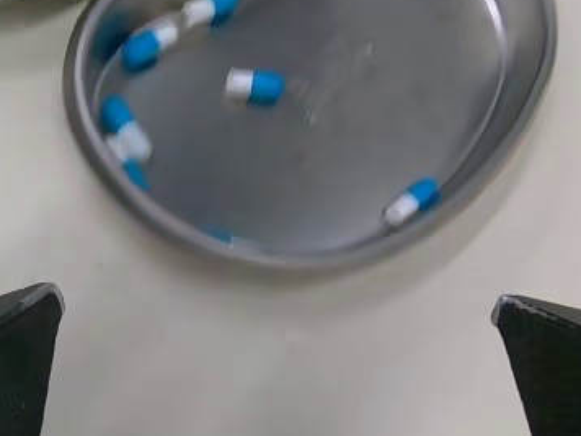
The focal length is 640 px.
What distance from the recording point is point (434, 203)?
0.192 m

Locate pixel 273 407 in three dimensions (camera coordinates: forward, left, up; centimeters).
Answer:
(16.9, 0.5, -5.1)

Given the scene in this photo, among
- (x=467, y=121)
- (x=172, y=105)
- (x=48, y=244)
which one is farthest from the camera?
(x=467, y=121)

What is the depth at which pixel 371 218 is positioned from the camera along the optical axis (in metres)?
0.200

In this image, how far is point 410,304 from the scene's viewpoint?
0.191 metres

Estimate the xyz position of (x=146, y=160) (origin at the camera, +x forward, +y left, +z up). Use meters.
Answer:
(0.182, 0.042, 0.016)

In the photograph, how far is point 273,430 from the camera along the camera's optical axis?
0.545ft

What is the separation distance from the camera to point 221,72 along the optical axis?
0.663 feet

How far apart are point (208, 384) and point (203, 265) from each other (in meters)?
0.034

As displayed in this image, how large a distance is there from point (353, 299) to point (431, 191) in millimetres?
44

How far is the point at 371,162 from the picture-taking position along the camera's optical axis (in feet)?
0.686

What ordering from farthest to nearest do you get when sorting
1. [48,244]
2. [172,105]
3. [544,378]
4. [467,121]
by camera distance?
1. [467,121]
2. [172,105]
3. [48,244]
4. [544,378]

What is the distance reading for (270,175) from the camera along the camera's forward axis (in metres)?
0.196

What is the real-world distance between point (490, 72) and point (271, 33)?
0.078 meters

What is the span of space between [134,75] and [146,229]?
0.157ft

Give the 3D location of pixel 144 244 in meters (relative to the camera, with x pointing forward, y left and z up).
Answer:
(0.176, 0.042, -0.008)

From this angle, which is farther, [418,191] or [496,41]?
[496,41]

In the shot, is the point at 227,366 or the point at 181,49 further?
the point at 181,49

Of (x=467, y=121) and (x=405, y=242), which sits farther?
(x=467, y=121)

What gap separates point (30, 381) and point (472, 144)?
0.563ft

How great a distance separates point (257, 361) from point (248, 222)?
0.134 feet

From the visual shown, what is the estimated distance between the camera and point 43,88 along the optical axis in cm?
18.3

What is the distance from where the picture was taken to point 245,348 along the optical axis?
0.173 meters
